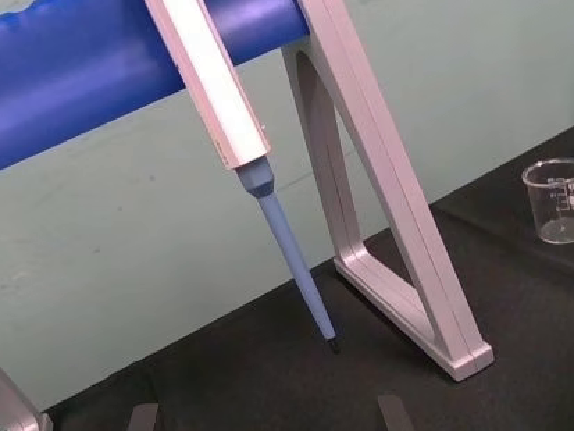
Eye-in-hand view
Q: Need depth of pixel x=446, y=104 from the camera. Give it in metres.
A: Close to 0.782m.
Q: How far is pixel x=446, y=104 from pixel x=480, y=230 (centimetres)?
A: roughly 42.0cm
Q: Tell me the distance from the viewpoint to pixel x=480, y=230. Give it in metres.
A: I'd estimate 0.404m.
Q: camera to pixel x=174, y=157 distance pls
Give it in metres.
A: Estimated at 0.662m.
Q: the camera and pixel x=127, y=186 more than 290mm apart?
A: Yes.
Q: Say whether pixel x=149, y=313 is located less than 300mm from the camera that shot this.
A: No.
